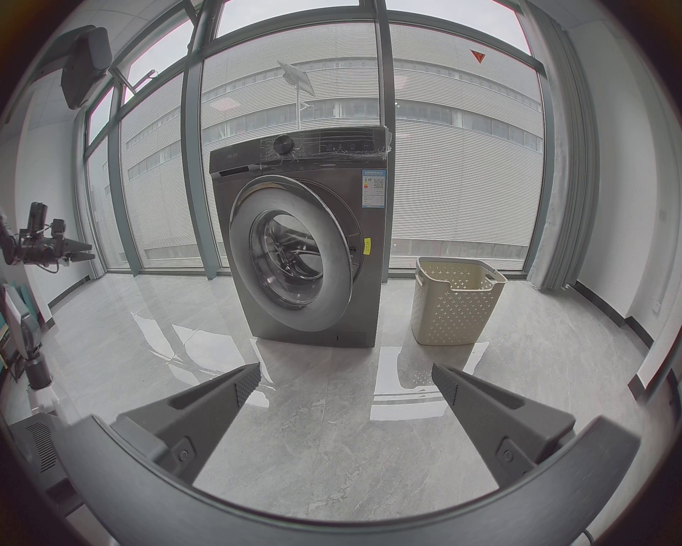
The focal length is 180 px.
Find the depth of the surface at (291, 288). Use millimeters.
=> 671mm
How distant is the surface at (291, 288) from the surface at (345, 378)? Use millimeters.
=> 402mm
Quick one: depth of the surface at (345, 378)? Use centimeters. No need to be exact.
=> 65cm
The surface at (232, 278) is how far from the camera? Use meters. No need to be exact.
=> 1.44m
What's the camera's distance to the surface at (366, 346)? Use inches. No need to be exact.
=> 30in
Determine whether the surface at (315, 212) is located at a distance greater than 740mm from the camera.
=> no
